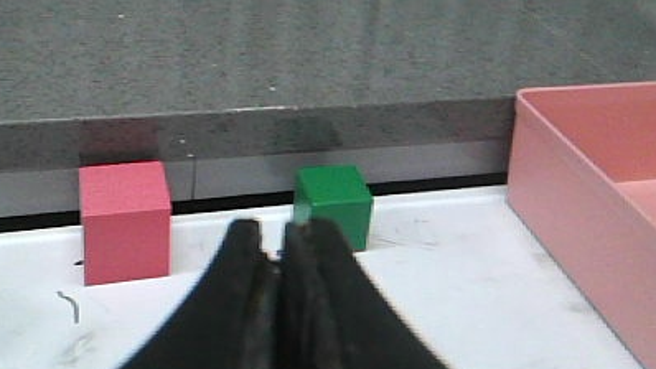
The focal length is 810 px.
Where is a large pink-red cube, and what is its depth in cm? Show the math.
Location: (127, 208)
Edges: (123, 163), (129, 279)
Size in pixels = √((129 - 123)² + (279 - 163)²) = 116 px
Real size ≈ 8.3 cm
Distance from the camera = focal length · real size / size in pixels = 810 · 8.3 / 116 = 58.0 cm
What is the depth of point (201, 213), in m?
0.64
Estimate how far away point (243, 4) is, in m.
0.80
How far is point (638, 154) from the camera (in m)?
0.71
